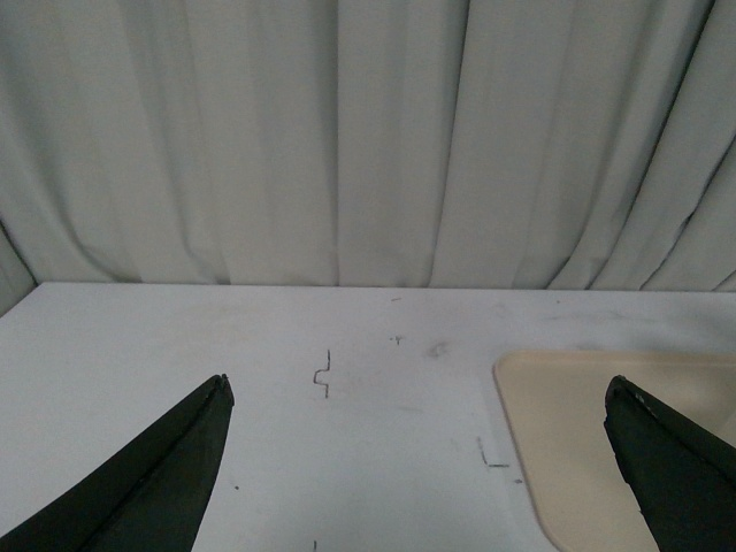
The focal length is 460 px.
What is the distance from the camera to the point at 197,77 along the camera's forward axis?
0.444 metres

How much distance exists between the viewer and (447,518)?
0.342 metres

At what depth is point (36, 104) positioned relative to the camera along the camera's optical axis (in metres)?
0.470

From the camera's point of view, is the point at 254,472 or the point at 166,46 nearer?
the point at 254,472

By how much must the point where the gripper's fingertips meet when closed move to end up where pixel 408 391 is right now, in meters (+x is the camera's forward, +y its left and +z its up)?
(0.357, -0.032, -0.087)

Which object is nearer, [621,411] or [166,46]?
[621,411]

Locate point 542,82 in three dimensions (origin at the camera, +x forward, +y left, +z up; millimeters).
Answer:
(446, -171, 196)

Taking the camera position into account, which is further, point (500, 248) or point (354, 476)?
point (500, 248)

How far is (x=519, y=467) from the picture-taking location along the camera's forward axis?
1.252 ft

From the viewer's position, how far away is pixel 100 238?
57.7cm

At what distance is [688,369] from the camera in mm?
492

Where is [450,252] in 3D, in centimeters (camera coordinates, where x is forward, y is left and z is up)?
(57.4, -10.3, 3.8)

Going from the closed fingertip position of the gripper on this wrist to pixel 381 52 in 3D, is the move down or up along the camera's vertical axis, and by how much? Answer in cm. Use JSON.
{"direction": "up", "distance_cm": 23.8}

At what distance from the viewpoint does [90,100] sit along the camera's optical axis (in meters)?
0.456

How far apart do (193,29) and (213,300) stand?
0.313 metres

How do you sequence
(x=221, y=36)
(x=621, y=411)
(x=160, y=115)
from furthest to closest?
(x=160, y=115), (x=221, y=36), (x=621, y=411)

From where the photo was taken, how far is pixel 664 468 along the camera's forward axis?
8.2 centimetres

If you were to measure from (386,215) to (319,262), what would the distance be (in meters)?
0.113

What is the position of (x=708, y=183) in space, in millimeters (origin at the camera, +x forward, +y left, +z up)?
(520, -390, 113)

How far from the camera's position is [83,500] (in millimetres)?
64

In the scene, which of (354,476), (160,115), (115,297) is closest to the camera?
(354,476)

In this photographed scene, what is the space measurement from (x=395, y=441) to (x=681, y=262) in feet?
1.491

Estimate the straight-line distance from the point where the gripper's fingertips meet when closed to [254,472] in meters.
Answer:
0.320

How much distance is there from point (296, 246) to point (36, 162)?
0.301 metres

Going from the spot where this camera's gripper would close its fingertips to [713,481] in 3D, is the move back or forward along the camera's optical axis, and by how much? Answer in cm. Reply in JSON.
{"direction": "back", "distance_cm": 2.9}

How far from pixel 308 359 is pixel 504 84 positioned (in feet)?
1.127

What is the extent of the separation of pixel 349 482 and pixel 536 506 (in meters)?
0.145
